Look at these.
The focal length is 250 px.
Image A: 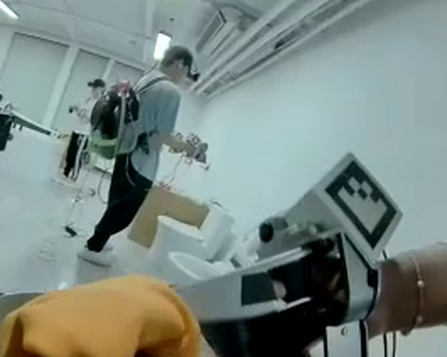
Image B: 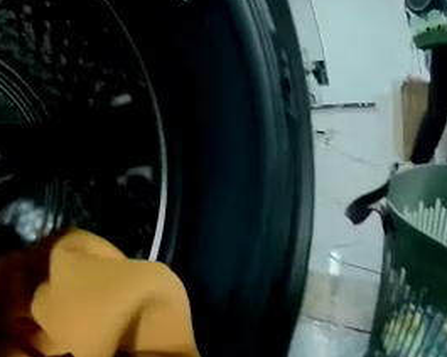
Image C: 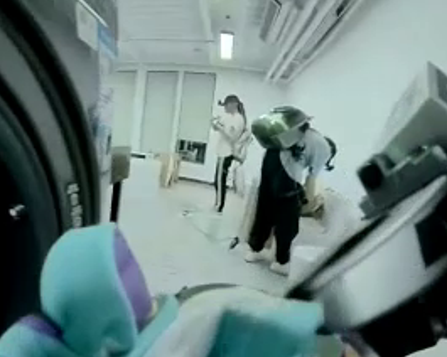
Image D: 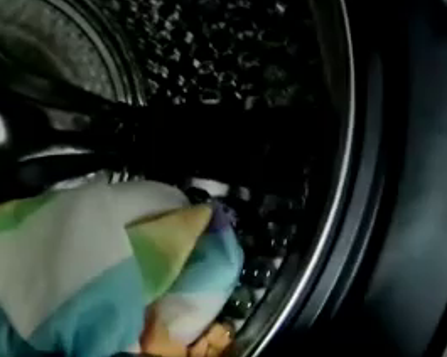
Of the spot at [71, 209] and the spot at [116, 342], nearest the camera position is the spot at [116, 342].
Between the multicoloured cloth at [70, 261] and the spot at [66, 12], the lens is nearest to the multicoloured cloth at [70, 261].
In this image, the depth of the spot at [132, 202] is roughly 0.13 m.
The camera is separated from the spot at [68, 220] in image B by 0.44 m.
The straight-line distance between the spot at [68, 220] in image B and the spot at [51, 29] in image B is 0.35 m.
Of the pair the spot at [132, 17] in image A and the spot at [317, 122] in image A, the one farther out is the spot at [132, 17] in image A.
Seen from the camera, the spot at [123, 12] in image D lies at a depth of 0.34 m.
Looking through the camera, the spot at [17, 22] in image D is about 0.27 m away.
